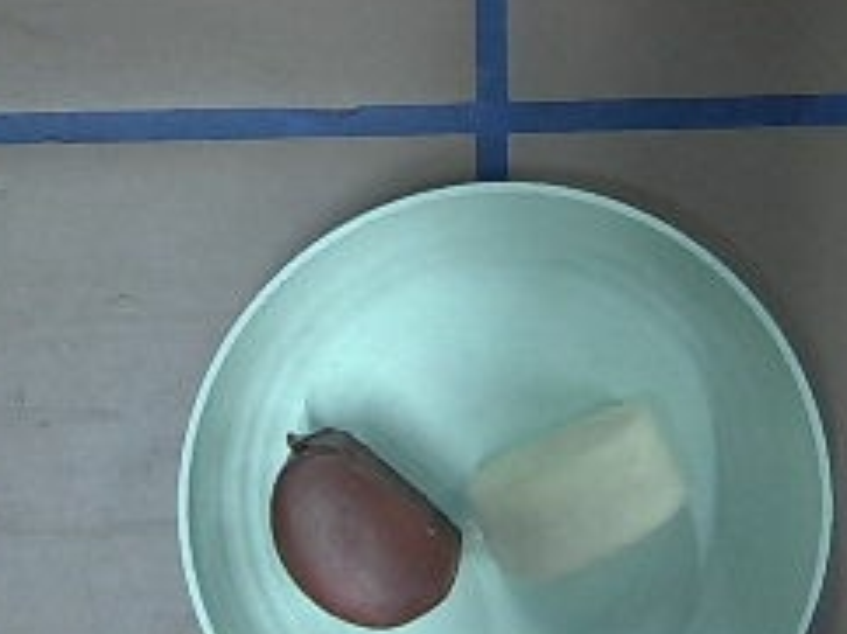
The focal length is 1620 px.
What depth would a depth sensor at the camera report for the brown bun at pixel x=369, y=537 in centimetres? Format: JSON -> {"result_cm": 48}
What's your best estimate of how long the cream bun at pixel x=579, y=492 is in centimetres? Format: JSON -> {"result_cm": 6}
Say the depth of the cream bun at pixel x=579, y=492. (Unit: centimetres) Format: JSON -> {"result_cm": 48}
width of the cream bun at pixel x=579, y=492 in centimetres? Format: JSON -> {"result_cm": 4}
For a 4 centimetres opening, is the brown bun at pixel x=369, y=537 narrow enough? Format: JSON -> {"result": false}
